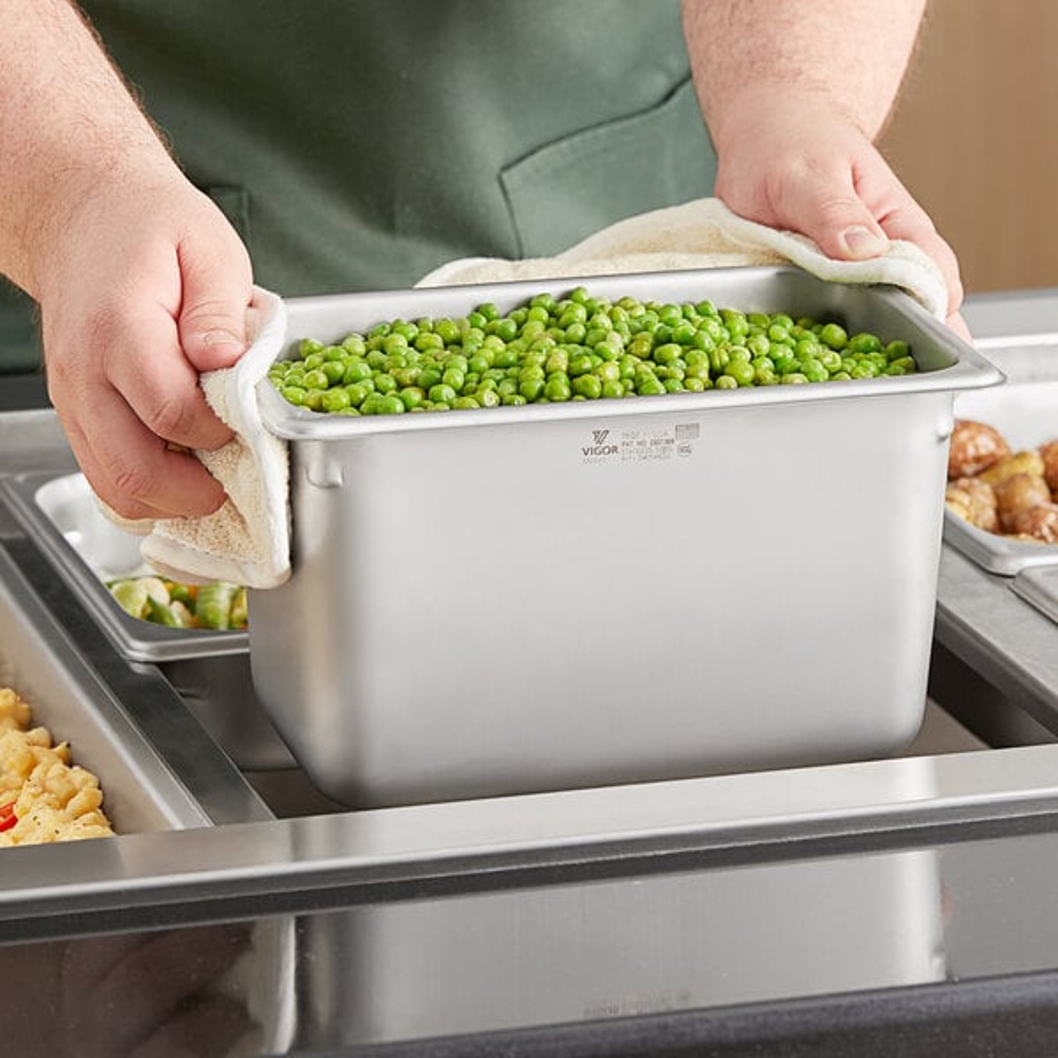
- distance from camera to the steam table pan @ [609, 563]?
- The camera is 1.37 metres from the steam table pan @ [609, 563].
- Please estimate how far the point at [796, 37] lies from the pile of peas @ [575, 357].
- About 0.53 metres apart.
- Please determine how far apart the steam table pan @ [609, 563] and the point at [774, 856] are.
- Best guess: 0.14 metres.
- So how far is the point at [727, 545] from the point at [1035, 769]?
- 0.17 metres
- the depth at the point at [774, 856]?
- I'd say 1.36 metres.
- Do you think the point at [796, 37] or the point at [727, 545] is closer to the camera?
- The point at [727, 545].
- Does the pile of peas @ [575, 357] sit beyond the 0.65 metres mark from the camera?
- yes
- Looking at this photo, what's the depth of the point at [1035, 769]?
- It's about 1.42 metres away.
